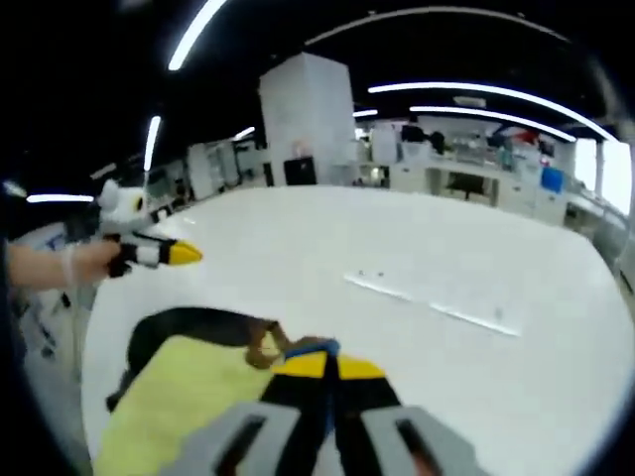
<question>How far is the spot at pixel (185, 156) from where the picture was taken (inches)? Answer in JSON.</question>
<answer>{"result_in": 168.9}</answer>
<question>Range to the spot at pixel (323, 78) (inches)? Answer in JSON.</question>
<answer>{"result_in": 82.8}</answer>
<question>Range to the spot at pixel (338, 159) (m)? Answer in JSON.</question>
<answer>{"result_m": 2.559}</answer>
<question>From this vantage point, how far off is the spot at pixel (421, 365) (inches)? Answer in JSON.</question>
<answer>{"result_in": 7.2}</answer>
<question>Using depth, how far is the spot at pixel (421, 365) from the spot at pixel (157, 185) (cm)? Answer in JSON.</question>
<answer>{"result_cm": 631.3}</answer>
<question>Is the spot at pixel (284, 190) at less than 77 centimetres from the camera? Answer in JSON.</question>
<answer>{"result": false}</answer>
